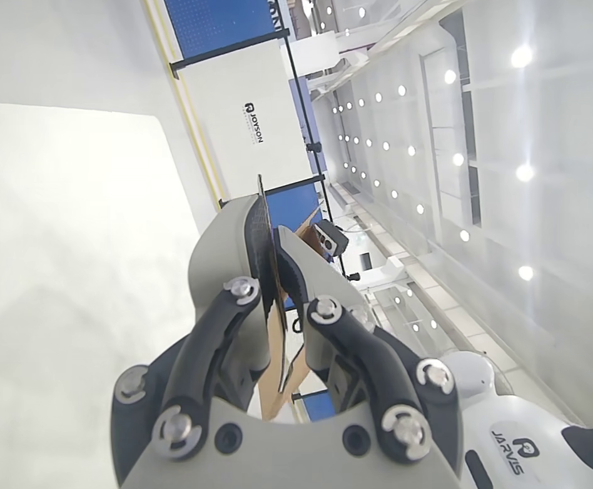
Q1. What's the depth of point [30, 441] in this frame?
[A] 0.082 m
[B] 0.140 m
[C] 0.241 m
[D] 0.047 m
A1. [C] 0.241 m

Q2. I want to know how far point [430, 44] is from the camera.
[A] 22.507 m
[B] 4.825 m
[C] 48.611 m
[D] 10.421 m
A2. [B] 4.825 m

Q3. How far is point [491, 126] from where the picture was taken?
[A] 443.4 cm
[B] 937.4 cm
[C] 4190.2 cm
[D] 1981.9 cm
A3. [A] 443.4 cm

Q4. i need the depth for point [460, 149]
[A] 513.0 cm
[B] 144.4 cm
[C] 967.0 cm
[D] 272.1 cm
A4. [A] 513.0 cm

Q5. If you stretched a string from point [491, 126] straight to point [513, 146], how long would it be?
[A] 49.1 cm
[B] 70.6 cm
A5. [A] 49.1 cm

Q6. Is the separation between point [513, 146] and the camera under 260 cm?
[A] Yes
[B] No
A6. [B] No

